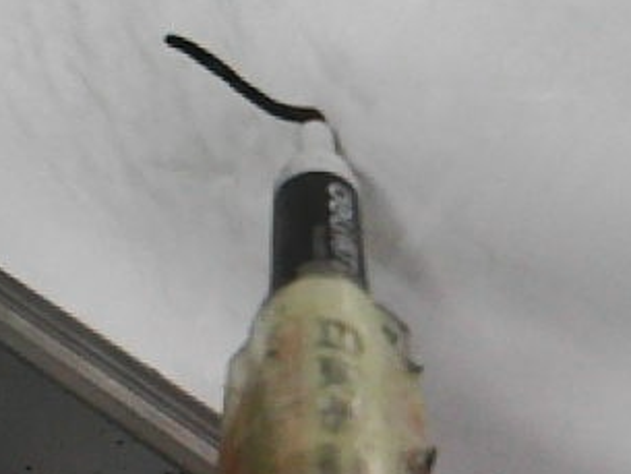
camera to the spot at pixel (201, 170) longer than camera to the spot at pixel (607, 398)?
Yes
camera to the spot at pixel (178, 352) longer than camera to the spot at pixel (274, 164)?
Yes
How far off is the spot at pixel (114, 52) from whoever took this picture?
About 0.208 metres
